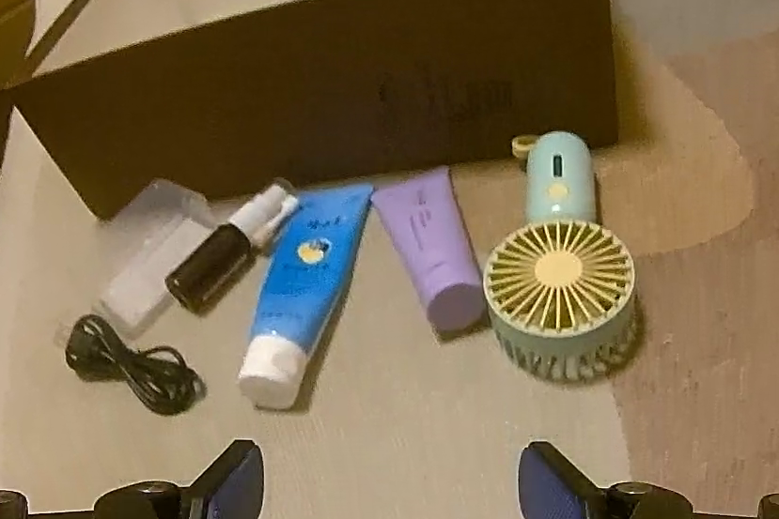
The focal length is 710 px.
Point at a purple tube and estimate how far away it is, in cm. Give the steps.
Location: (433, 249)
Edges: (403, 266), (471, 245)
Span in pixels = sqrt((471 - 403)**2 + (266 - 245)**2) = 71 px
Real span ~ 3.2 cm
Distance = focal length * real span / span in pixels = 710 * 3.2 / 71 = 32.0 cm
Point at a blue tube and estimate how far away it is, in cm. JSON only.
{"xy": [302, 284], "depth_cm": 34.3}
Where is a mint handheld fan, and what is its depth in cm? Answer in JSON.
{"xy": [560, 284], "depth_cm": 27.8}
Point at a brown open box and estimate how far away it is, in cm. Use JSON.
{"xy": [319, 81], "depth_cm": 34.8}
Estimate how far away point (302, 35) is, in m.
0.327
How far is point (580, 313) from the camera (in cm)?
26.9
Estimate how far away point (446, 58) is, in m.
0.332
